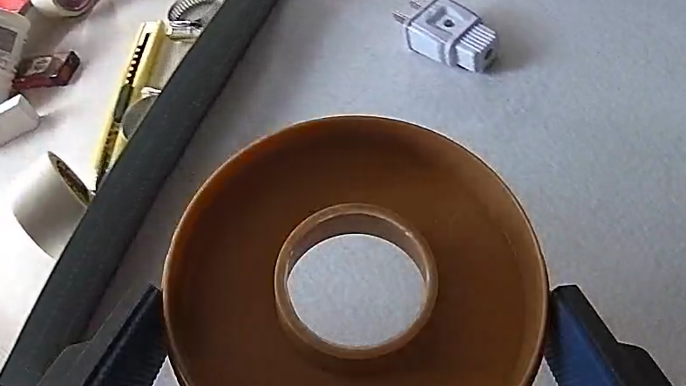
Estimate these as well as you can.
Which word wrongly describes where the yellow cutter is relative to the brown tape roll, left or right?
1) left
2) right

2

Mirror this picture across its horizontal midline: is the yellow cutter now left or right of centre?
1) right
2) left

2

A caption banner slides in from one edge of the photo. From which edge, top or bottom, must it come to cover the brown tape roll before the grey plug adapter?
1) top
2) bottom

2

To get rid of the part of the tray at pixel x=209, y=72 with a single half-width crop, which side should I cut away, right or left?
1) left
2) right

1

